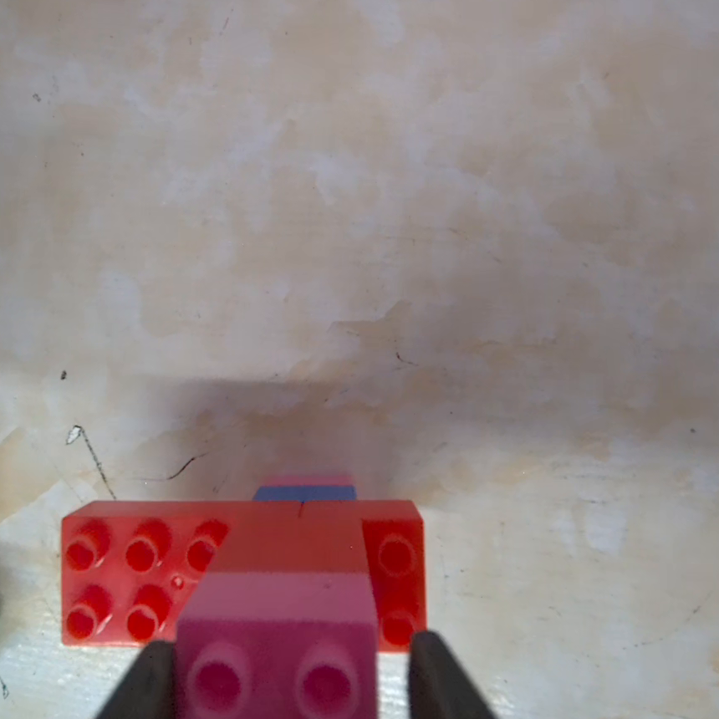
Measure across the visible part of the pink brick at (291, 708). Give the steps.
Physical size ≈ 3.0 cm
Edges: (177, 711), (376, 707)
Apparent size = √((376 - 177)² + (711 - 707)²) = 199 px
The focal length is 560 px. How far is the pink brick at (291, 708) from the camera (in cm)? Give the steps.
Depth = focal length · physical size / apparent size = 560 · 3.0 / 199 = 8.4 cm
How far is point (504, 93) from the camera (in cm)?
20.2
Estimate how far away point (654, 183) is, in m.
0.20
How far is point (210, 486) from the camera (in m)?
0.20
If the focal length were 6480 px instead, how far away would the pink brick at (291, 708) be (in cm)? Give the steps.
Depth = focal length · physical size / apparent size = 6480 · 3.0 / 199 = 97.7 cm
